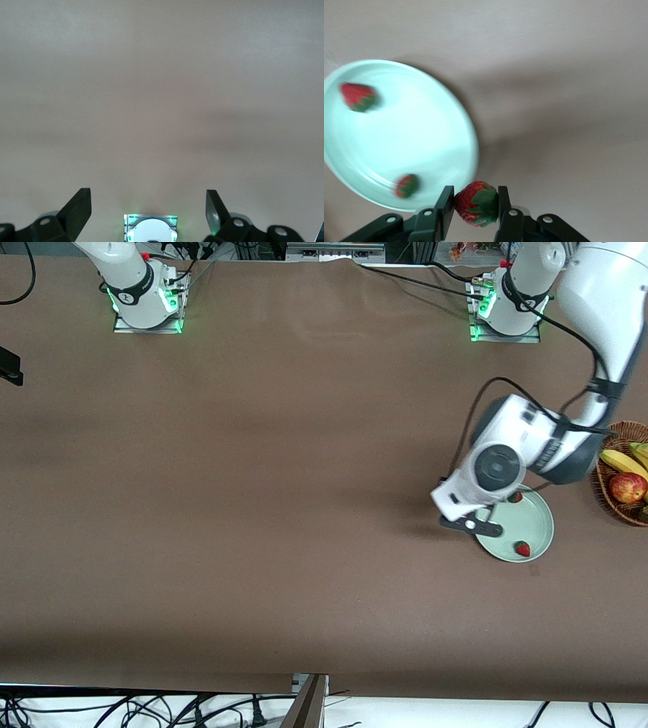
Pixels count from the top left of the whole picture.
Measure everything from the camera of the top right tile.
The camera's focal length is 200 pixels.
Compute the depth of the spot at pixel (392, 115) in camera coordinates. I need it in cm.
I'd estimate 24.5 cm.
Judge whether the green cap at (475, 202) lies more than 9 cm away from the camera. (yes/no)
yes
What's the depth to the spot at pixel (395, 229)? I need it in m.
Its depth is about 0.104 m.
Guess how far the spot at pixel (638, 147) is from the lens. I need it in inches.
8.9 in, roughly.
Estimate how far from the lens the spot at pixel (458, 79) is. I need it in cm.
Estimated at 22.6 cm.
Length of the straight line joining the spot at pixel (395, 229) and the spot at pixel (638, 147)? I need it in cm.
The distance is about 25.8 cm.
